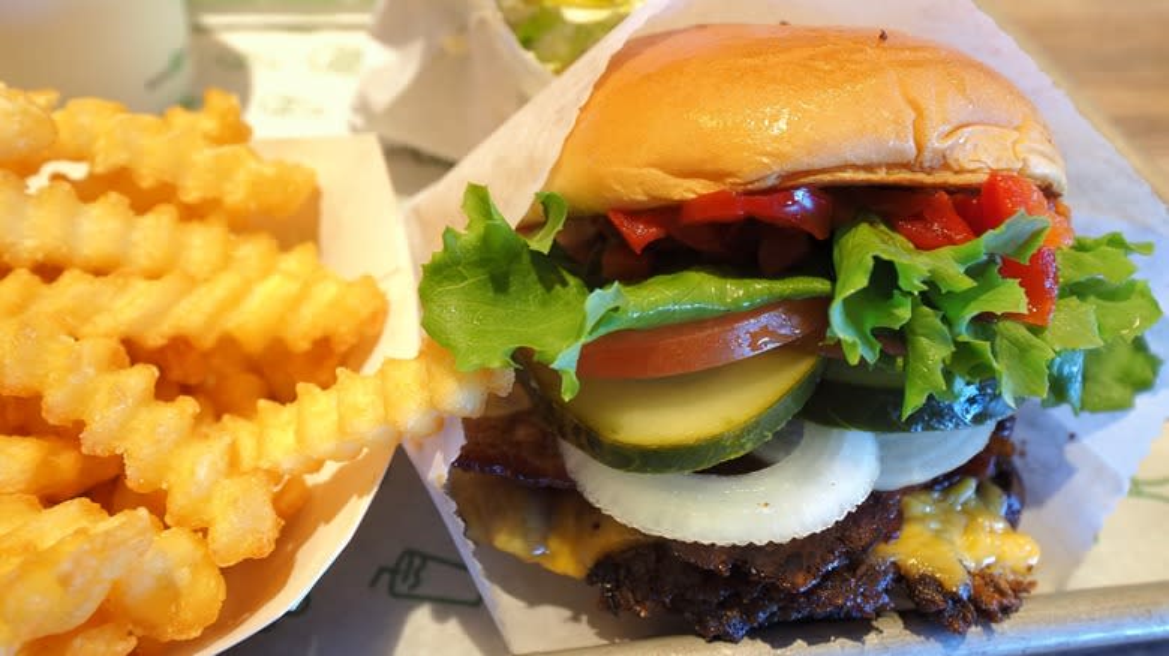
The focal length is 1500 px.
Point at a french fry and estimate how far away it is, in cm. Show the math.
Location: (182, 156)
Edges: (53, 123), (313, 192)
Size in pixels = sqrt((313 - 53)**2 + (192 - 123)**2) = 269 px
Real size ~ 5.1 cm
Distance from the camera = focal length * real size / size in pixels = 1500 * 5.1 / 269 = 28.4 cm
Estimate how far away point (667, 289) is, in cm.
24.8
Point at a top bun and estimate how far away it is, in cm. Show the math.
Location: (796, 119)
Edges: (576, 123), (1034, 110)
Size in pixels = sqrt((1034 - 576)**2 + (123 - 110)**2) = 458 px
Real size ~ 7.7 cm
Distance from the camera = focal length * real size / size in pixels = 1500 * 7.7 / 458 = 25.2 cm
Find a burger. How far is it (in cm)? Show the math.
Location: (786, 330)
Edges: (468, 426), (1139, 246)
Size in pixels = sqrt((1139 - 468)**2 + (426 - 246)**2) = 695 px
Real size ~ 11.9 cm
Distance from the camera = focal length * real size / size in pixels = 1500 * 11.9 / 695 = 25.7 cm
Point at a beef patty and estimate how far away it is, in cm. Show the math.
Location: (769, 566)
Edges: (454, 463), (1025, 589)
Size in pixels = sqrt((1025 - 454)**2 + (589 - 463)**2) = 585 px
Real size ~ 10.6 cm
Distance from the camera = focal length * real size / size in pixels = 1500 * 10.6 / 585 = 27.2 cm
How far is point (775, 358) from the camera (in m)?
0.26
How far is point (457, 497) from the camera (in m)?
0.29
